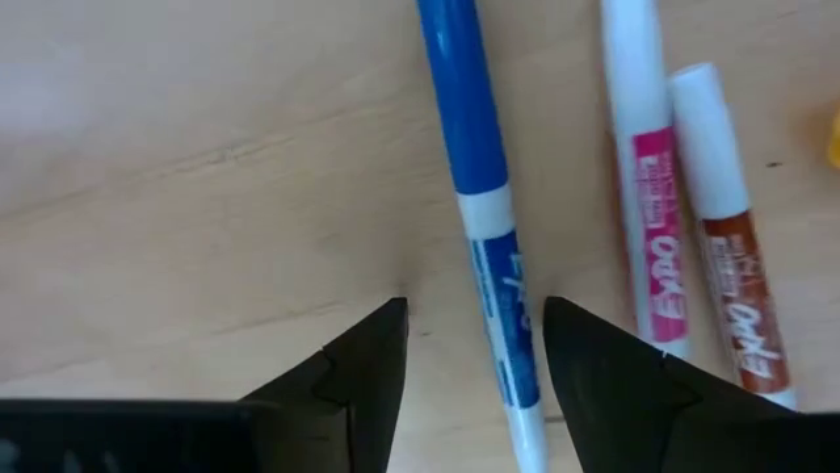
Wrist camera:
How far are the gripper fingertips from the blue marker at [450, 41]?
2.5 inches.
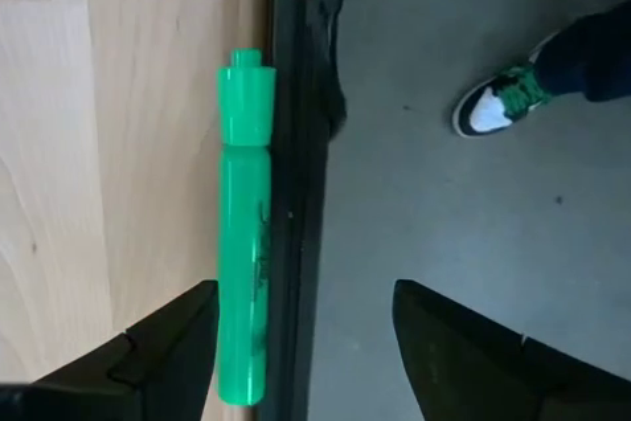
How far are the gripper fingertips from the teal marker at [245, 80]?
2.6 inches.
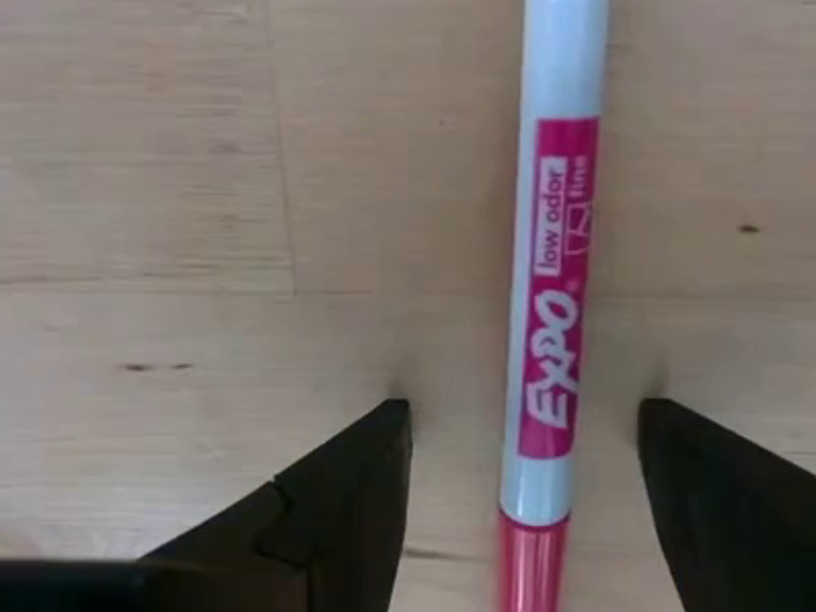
How far are the gripper fingertips from the pink cap?
0.7 inches.
